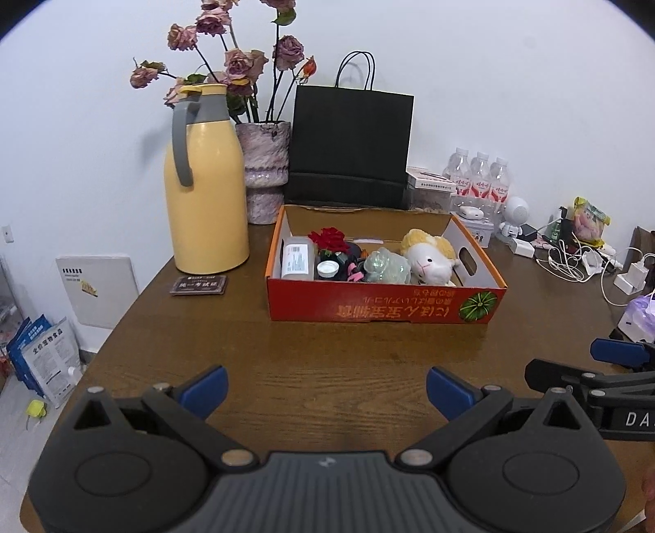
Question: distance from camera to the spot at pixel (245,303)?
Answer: 17in

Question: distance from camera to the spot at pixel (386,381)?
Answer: 12in

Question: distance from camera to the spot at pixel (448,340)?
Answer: 15in

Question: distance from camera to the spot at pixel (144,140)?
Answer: 28in

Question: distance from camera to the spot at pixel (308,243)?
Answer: 17in

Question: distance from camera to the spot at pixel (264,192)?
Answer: 26in

